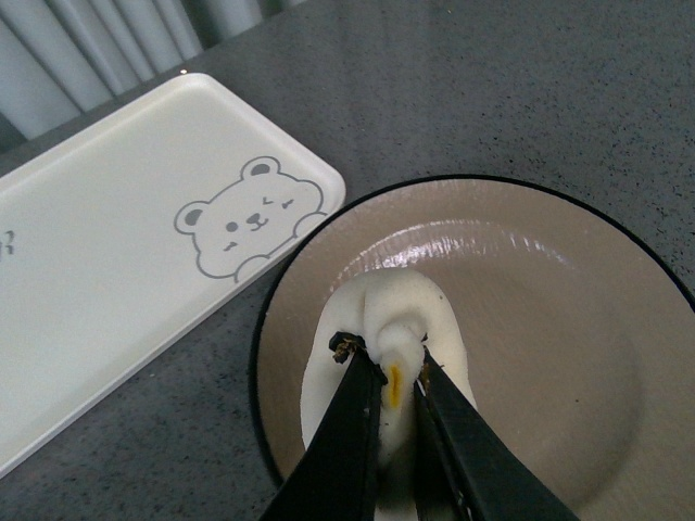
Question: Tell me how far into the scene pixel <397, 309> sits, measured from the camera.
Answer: around 0.09 meters

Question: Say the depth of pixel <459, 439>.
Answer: around 0.07 meters

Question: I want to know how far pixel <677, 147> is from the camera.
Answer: around 0.32 meters

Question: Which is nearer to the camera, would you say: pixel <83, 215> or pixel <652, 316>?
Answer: pixel <652, 316>

